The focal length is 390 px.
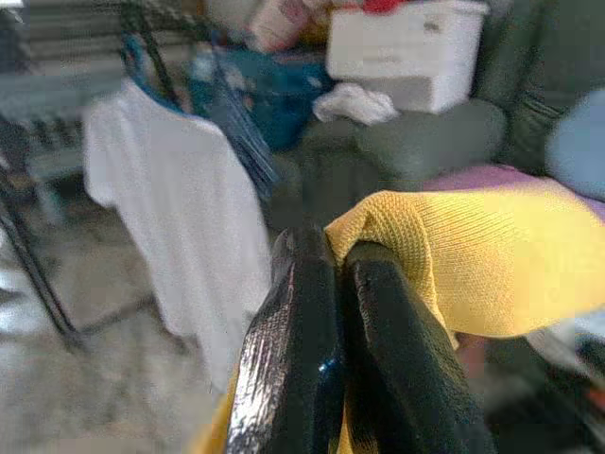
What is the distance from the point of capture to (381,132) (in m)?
1.008

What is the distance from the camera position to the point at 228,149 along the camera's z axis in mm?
711

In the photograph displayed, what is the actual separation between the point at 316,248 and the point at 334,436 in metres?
0.035

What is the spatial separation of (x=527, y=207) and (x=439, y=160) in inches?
36.92

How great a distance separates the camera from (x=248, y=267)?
2.667 ft

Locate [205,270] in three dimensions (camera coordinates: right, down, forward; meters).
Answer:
(-0.226, 0.102, 0.866)

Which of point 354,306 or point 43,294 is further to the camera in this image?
point 43,294

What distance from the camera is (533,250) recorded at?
0.101 metres

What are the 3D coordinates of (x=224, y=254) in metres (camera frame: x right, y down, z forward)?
(-0.176, 0.063, 0.831)

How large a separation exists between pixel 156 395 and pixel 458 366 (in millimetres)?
1115

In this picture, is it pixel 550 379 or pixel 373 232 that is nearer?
pixel 373 232

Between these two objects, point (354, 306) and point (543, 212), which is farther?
point (543, 212)

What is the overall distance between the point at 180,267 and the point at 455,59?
917mm

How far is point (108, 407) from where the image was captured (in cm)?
98.2

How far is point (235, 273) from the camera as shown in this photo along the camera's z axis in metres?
0.835

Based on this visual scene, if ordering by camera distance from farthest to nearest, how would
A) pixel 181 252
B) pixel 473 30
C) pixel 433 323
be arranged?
pixel 473 30, pixel 181 252, pixel 433 323

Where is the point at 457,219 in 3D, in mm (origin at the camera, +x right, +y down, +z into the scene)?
(37, -1, 94)

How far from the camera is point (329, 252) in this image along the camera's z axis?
8.5 centimetres

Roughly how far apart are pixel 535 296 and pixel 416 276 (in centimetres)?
4.0

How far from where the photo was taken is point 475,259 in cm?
9.8

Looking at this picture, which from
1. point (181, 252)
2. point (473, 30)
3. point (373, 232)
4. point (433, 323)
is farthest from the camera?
point (473, 30)

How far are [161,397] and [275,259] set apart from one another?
1079 millimetres

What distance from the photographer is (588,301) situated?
0.109 m
